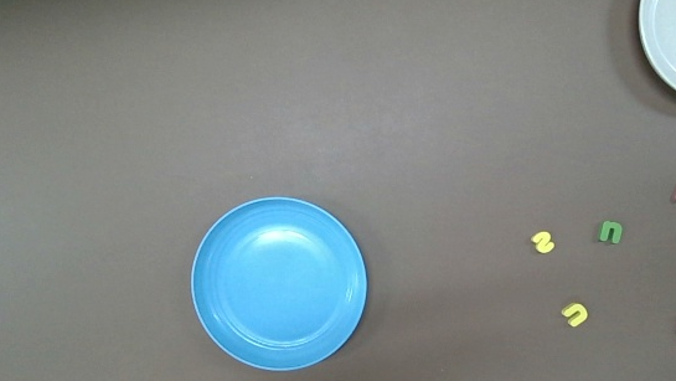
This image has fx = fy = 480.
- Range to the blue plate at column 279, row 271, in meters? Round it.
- 0.56 m
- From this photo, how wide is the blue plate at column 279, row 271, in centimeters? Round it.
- 20 cm
